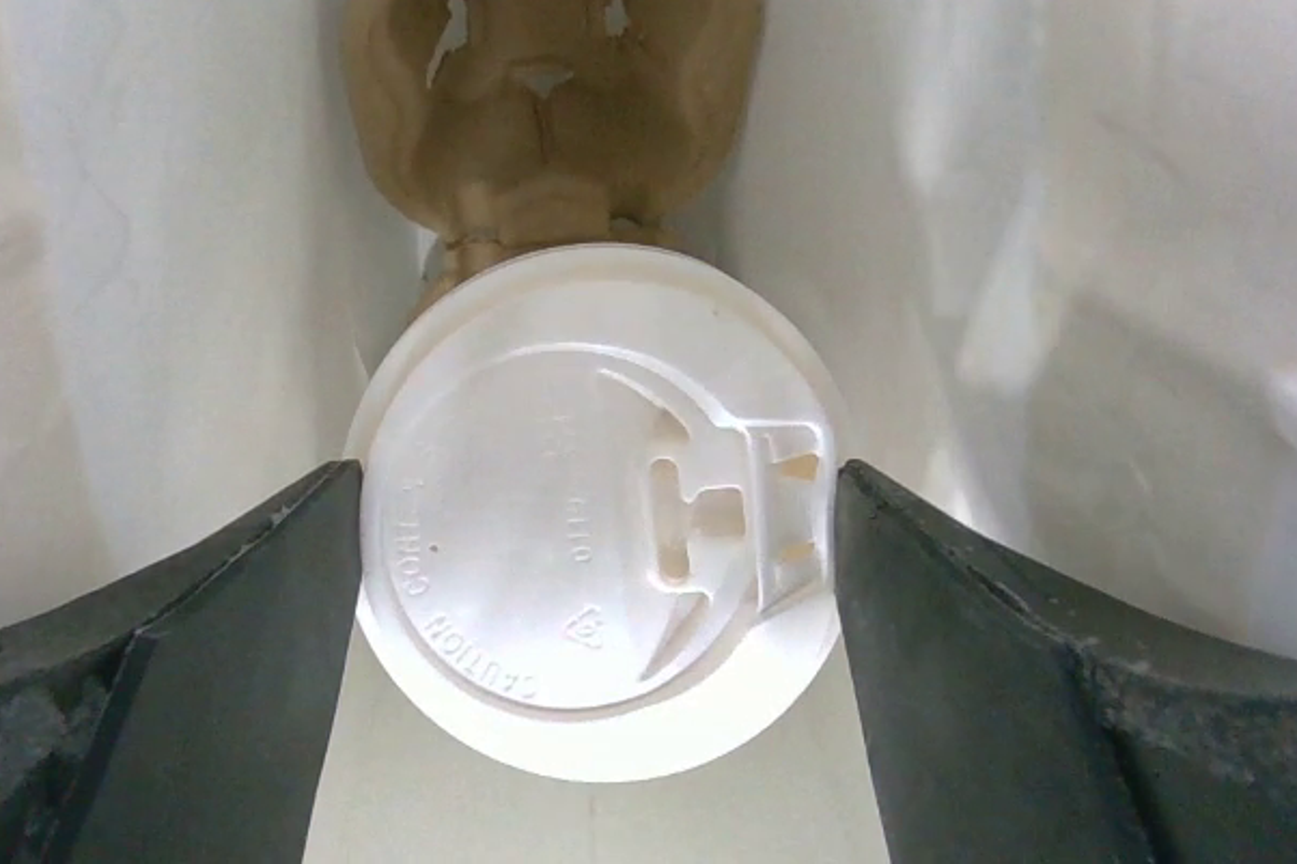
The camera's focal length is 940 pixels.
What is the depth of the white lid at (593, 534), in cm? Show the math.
Real span: about 8.7 cm
Edge pixels: (593, 246), (593, 781)
Span in pixels = 781 - 246 = 535 px
Depth = focal length * real span / span in pixels = 940 * 8.7 / 535 = 15.3 cm
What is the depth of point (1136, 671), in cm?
6.4
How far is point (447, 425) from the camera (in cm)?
14.7
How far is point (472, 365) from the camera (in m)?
0.146
